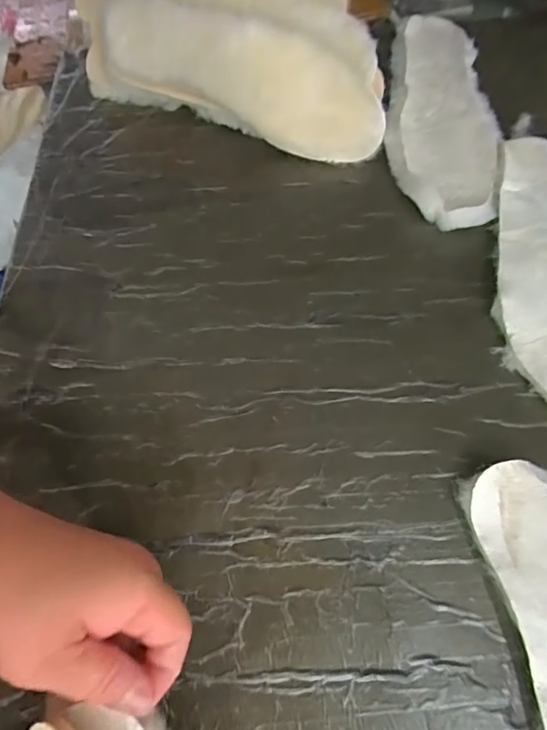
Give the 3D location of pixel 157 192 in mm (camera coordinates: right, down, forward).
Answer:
(-112, -167, 467)

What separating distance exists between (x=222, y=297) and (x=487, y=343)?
0.219 metres

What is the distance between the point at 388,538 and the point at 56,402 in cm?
26.3

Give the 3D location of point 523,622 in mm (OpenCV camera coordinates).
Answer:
(147, 151, 292)

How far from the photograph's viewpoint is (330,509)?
1.113 feet

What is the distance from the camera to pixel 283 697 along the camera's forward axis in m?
0.295

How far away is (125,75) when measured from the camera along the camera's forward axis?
1.563ft

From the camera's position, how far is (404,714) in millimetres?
290

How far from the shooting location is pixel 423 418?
1.198 ft

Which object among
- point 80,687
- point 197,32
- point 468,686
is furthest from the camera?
point 197,32

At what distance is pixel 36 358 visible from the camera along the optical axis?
1.273 ft

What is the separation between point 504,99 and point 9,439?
635 millimetres

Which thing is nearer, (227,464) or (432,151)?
(227,464)

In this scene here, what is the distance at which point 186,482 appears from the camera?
347 mm

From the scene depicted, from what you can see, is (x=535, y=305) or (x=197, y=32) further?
(x=197, y=32)

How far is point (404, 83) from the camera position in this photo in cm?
48.1

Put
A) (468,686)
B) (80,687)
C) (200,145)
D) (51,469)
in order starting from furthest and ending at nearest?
(200,145) > (51,469) > (468,686) > (80,687)

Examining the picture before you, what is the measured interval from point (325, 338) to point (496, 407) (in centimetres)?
13.8

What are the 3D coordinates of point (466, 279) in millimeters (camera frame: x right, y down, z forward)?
(163, -72, 411)

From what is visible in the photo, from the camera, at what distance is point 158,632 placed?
0.231 metres

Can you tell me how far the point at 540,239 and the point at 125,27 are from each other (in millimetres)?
420

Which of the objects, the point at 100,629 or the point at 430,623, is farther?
the point at 430,623

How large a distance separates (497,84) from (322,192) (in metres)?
0.302
